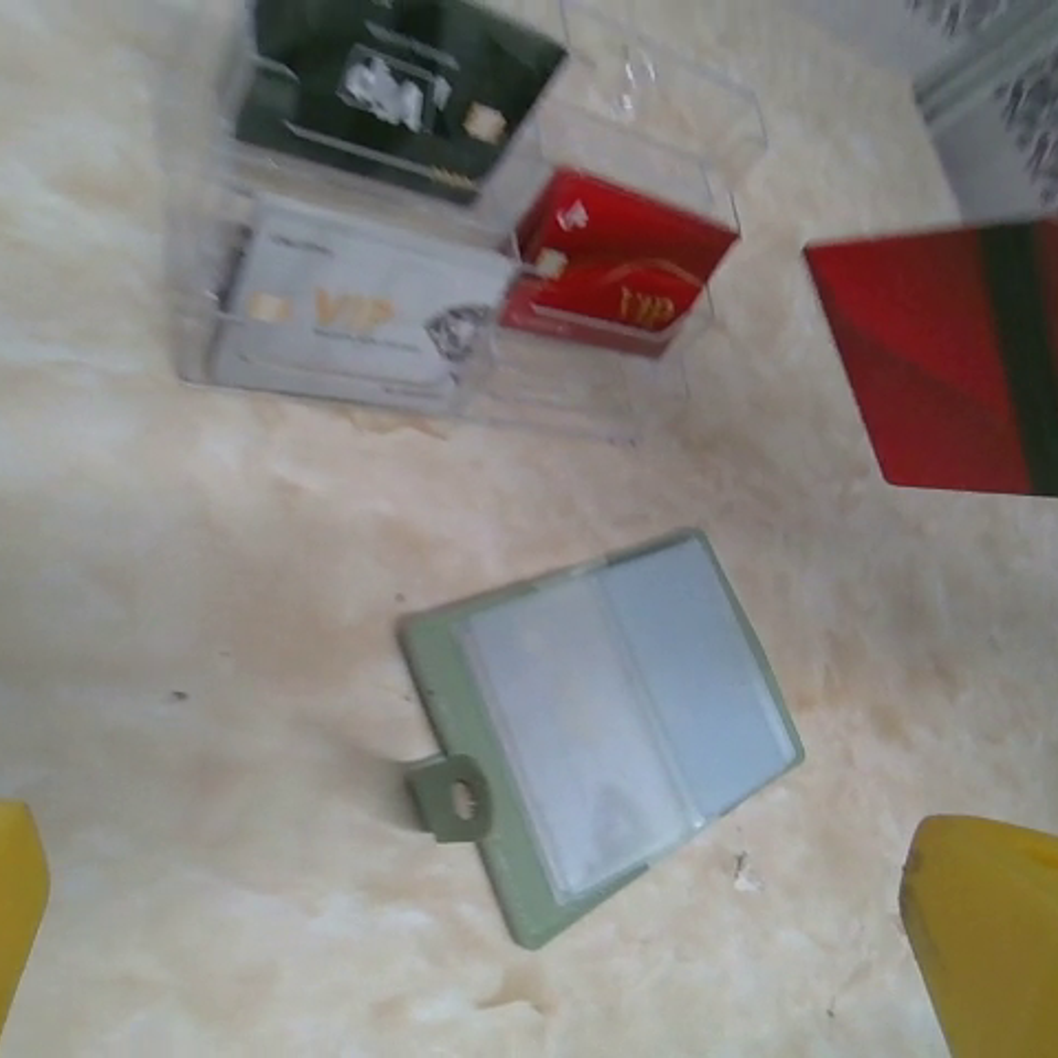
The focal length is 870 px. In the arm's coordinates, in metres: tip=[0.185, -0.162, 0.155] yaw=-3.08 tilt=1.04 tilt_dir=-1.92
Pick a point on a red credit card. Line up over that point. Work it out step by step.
Red credit card: pixel (942, 353)
Where the gripper would land: (119, 905)
Offset right in the picture ≈ 0.121 m
Offset up in the picture ≈ 0.115 m
Picture right, in the arm's axes = (cos(yaw), sin(yaw)) = (cos(-3.08), sin(-3.08)) = (-0.998, -0.062)
Picture up, in the arm's axes = (-sin(yaw), cos(yaw)) = (0.062, -0.998)
Move = offset right × picture right + offset up × picture up = 0.121 × (-0.998, -0.062) + 0.115 × (0.062, -0.998) = (-0.114, -0.122) m
Goal = tip + move = (0.185, -0.162) + (-0.114, -0.122) = (0.071, -0.284) m
Length of the move = √((-0.114)² + (-0.122)²) = 0.167 m
Lined up already (within 0.02 m)? 0.167 ≥ 0.02, so no
